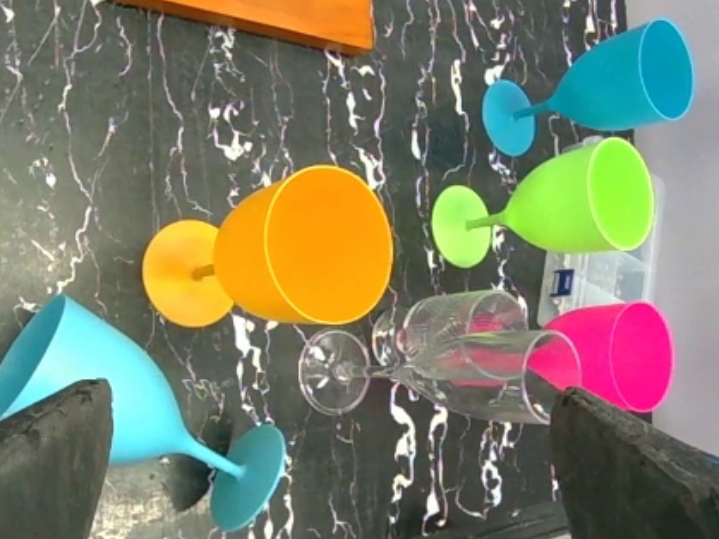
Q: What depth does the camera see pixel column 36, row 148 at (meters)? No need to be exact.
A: Depth: 0.46 meters.
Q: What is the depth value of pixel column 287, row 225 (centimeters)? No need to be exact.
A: Estimated at 44 centimeters.
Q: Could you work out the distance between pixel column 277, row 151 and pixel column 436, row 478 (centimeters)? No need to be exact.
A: It comes to 31 centimeters.
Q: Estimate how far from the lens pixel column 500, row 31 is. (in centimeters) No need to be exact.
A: Depth: 75 centimeters.
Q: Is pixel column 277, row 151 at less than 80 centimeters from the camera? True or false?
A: true
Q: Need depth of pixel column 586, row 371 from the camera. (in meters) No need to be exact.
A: Looks like 0.55 meters.
